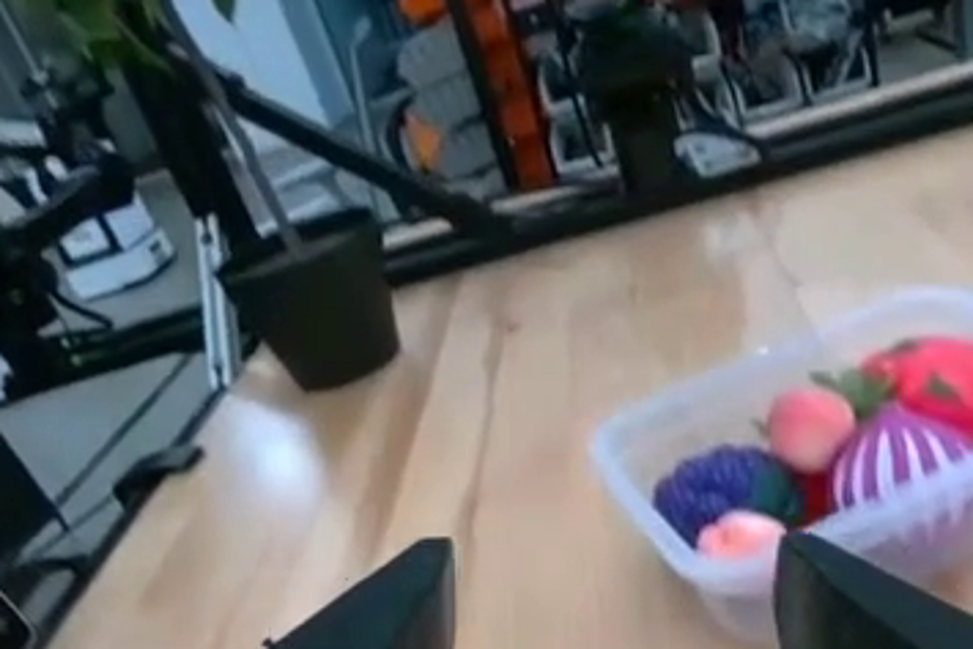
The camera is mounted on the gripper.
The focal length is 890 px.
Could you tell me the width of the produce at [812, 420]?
About 29 millimetres.
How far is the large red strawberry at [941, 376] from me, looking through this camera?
The camera is 325 millimetres from the large red strawberry at [941, 376].
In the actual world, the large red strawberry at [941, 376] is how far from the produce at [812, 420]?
approx 57 millimetres
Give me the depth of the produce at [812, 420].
Around 311 millimetres.
